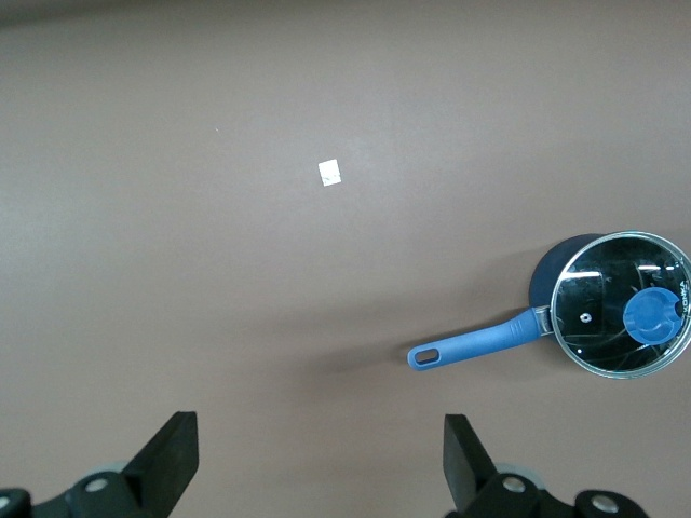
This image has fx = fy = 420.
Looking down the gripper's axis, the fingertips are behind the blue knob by 27.0 cm.
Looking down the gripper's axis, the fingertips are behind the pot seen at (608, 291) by 31.1 cm.
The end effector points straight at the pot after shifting 30.6 cm right and 0.3 cm up.
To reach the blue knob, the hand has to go right.
